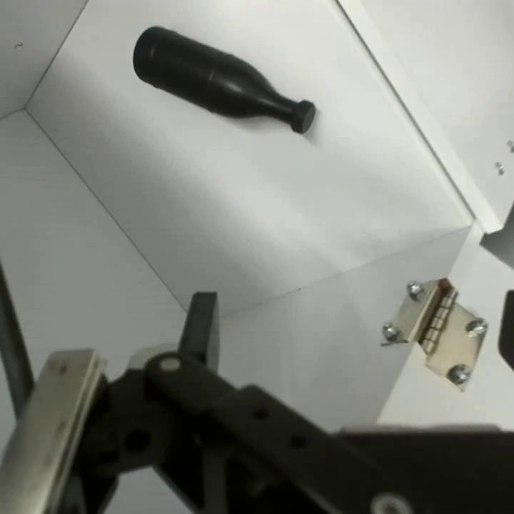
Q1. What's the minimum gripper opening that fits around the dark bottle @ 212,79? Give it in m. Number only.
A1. 0.035

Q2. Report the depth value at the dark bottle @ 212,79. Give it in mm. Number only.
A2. 294

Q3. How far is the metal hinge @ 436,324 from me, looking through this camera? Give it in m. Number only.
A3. 0.232

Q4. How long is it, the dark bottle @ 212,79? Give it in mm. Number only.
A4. 113

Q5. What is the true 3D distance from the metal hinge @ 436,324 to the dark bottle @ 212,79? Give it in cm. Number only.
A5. 17.9

